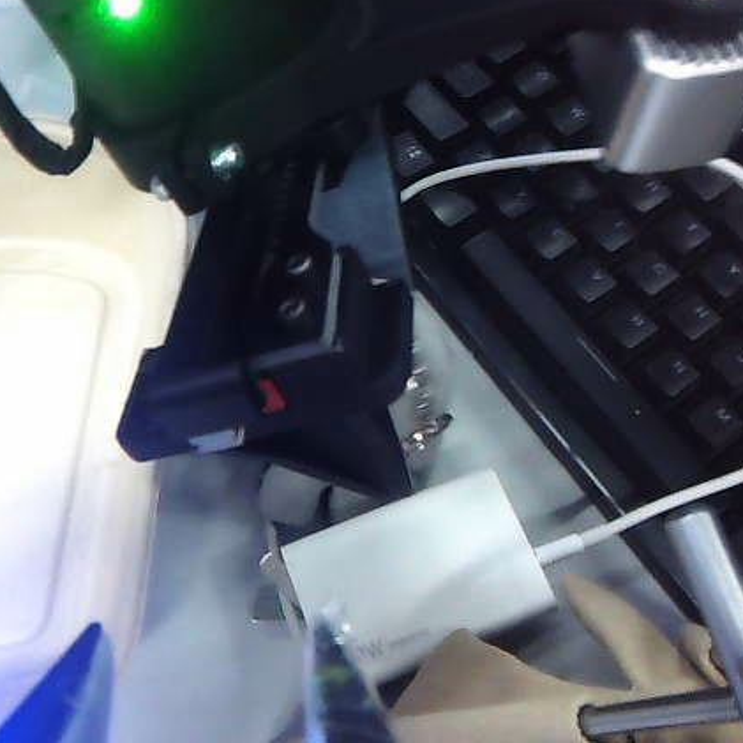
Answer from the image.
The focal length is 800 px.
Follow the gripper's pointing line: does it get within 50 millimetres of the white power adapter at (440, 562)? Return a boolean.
False
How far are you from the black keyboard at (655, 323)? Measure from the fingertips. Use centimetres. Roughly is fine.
22
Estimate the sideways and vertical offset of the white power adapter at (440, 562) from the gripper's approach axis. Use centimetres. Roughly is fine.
right: 5, then down: 9
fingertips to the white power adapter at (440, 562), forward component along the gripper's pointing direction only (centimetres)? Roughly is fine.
9
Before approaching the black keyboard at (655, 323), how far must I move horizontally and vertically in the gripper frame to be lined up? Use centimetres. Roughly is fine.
right: 13, then down: 6
